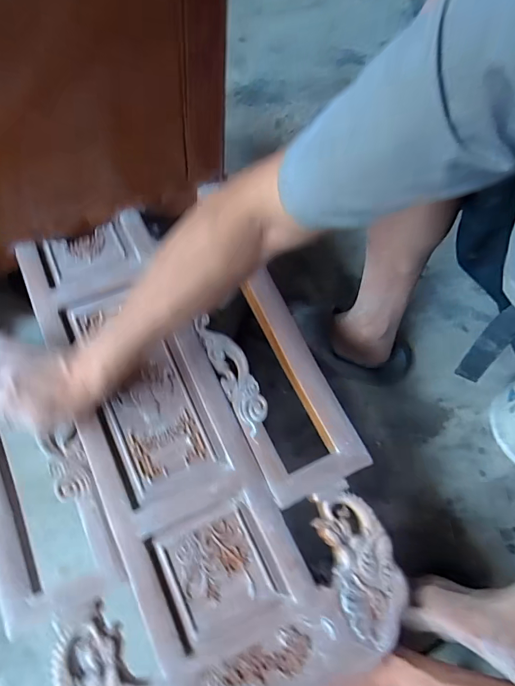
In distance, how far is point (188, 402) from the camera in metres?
0.468

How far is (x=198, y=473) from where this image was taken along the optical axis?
440 millimetres

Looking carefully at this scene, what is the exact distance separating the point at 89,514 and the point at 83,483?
3.5cm

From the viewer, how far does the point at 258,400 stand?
0.484 metres

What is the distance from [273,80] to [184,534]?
1.117 metres

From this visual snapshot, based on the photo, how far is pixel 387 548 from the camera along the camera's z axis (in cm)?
43.8

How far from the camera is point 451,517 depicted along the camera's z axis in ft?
1.960

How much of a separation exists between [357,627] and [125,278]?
478 millimetres

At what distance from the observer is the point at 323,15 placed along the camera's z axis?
1227mm

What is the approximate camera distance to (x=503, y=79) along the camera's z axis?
0.637 feet

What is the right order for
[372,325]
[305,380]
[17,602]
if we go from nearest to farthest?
[17,602] < [305,380] < [372,325]

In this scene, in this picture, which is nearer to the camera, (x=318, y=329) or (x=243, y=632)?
(x=243, y=632)

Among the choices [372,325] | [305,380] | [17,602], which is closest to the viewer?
[17,602]

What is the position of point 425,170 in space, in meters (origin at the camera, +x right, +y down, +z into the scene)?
(0.091, -0.095, 0.245)

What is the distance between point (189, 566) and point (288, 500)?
128 millimetres

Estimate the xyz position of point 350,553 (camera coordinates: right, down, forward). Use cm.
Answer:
(9.7, 23.2, 43.0)

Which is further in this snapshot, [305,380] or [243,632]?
[305,380]

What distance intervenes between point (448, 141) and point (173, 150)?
440 mm

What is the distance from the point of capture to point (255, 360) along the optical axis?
0.681 meters

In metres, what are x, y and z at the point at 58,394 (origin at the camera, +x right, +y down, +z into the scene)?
(-0.204, 0.054, 0.379)

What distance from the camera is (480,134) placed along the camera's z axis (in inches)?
8.75

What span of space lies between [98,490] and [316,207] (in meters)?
0.356
